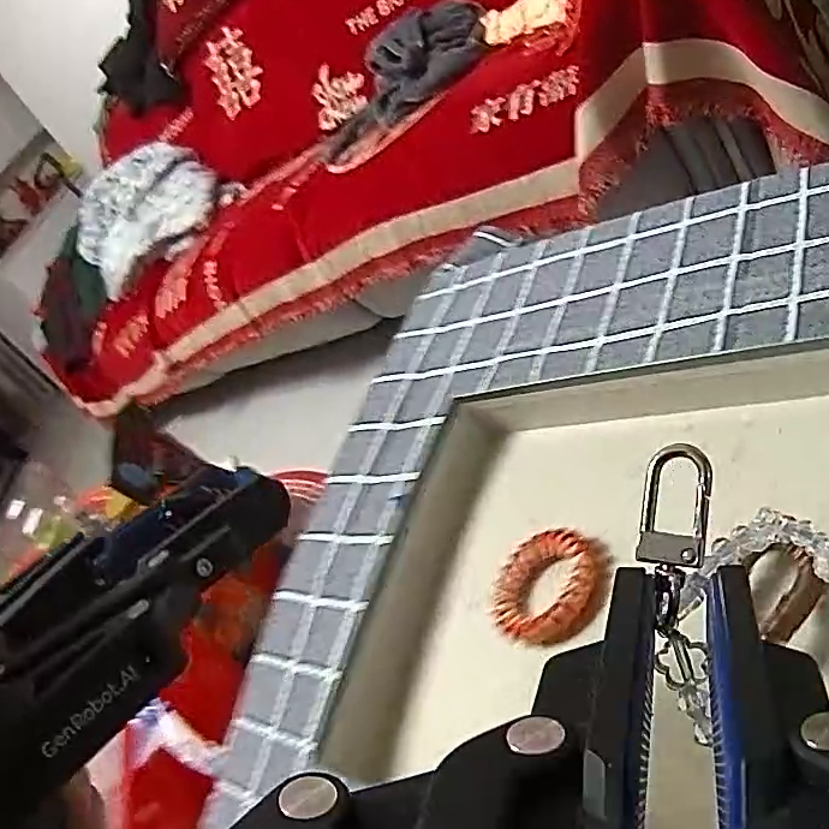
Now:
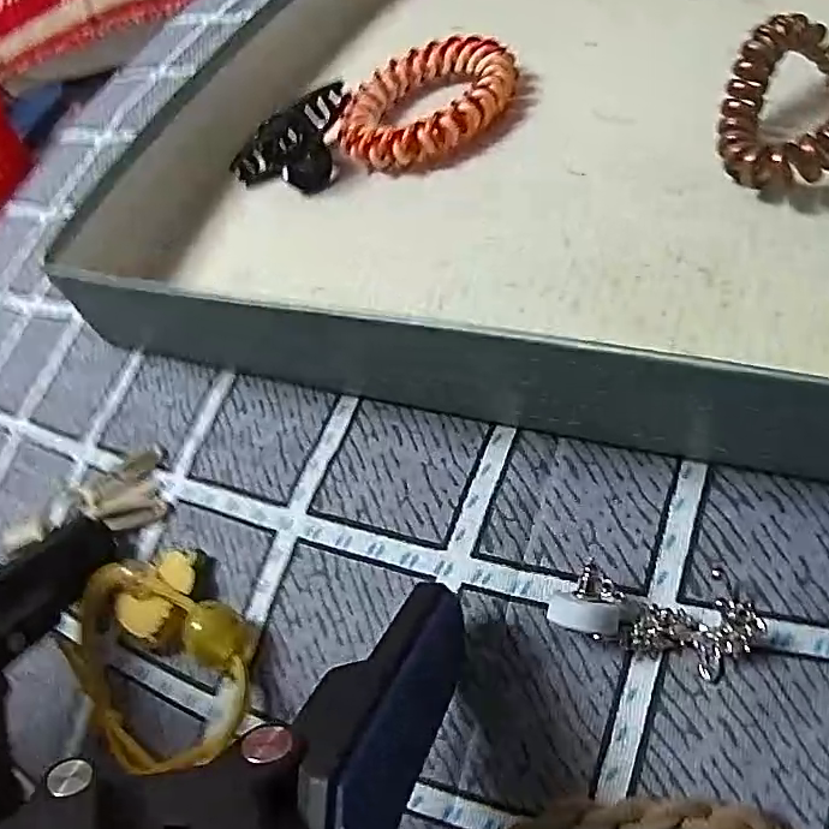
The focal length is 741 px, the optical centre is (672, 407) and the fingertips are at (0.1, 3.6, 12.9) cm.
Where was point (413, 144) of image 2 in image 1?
[544, 628]
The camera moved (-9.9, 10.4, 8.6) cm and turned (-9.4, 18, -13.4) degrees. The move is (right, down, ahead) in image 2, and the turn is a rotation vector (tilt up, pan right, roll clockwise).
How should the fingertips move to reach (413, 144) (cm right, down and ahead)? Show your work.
Same point in image 1: (544, 628)
Lens distortion: too large to triangulate
Depth ~ 18.2 cm
Right of the camera ~ -7.0 cm
Down from the camera ~ -7.1 cm
From the fingertips = (right, down, depth) - fingertips = (-7.0, -7.1, 18.2) - (0.1, 3.6, 12.9) = (-7.1, -10.7, 5.3) cm
Would the fingertips close on that exact spot? no
